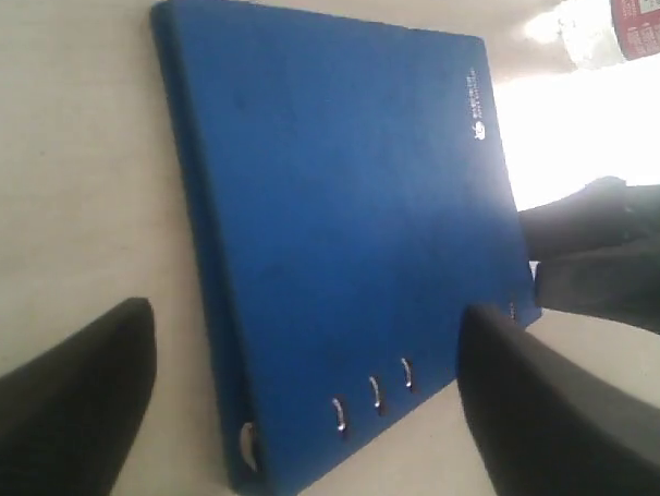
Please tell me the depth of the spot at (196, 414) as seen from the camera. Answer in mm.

161 mm

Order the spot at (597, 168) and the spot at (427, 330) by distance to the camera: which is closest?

The spot at (427, 330)

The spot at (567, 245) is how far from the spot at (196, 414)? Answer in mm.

207 mm

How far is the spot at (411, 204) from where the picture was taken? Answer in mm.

213 mm

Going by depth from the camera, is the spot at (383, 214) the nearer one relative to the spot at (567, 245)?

Yes

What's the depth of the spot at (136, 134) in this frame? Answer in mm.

151 mm

